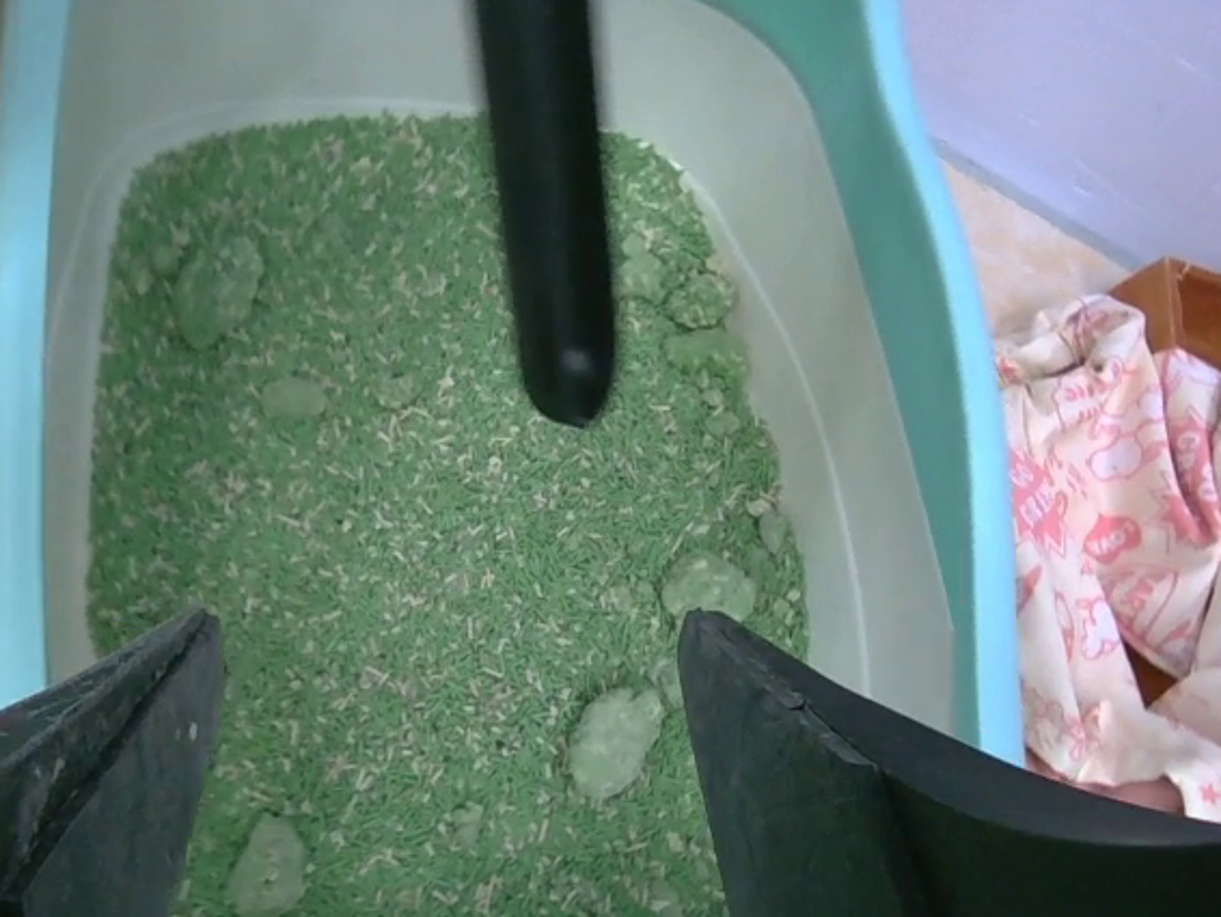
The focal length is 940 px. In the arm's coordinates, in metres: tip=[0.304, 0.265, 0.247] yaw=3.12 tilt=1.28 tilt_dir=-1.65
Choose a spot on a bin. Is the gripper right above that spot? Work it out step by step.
Bin: at (154, 61)
Spot straight below the gripper: (357, 781)
Gap right in the image ≈ -0.104 m
Gap up in the image ≈ 0.281 m
Image right, in the arm's axes = (cos(yaw), sin(yaw)) = (cos(3.12), sin(3.12)) = (-1.000, 0.022)
Image up, in the arm's axes = (-sin(yaw), cos(yaw)) = (-0.022, -1.000)
Move = gap right × image right + gap up × image up = -0.104 × (-1.000, 0.022) + 0.281 × (-0.022, -1.000) = (0.098, -0.283) m
New position = tip + move = (0.304, 0.265) + (0.098, -0.283) = (0.402, -0.018) m
Distance to move = √(0.098² + (-0.283)²) = 0.299 m
Lined up (within 0.02 m)? 0.299 ≥ 0.02, so no
